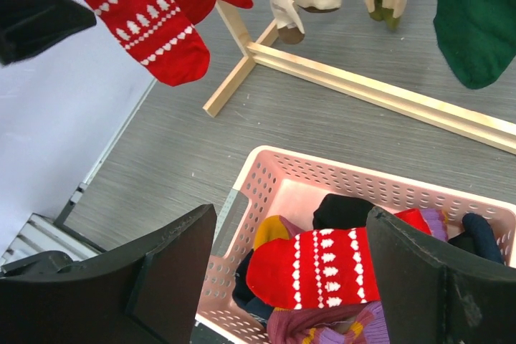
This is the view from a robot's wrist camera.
Tell me: does a rightward step of the gripper take it away from the red sock at x=172, y=42?
Yep.
Seen from the wrist camera, is moving the pink perforated plastic basket at x=286, y=179 toward the red sock at x=172, y=42 a move to the right or to the left?
Left.
Assuming the red sock at x=172, y=42 stays put, should the pink perforated plastic basket at x=286, y=179 be carried down or up in the picture to reach it?
Up.
If the gripper moves 60 cm straight forward, do its fingertips undershoot the position level with the red sock at x=172, y=42?
Nope.
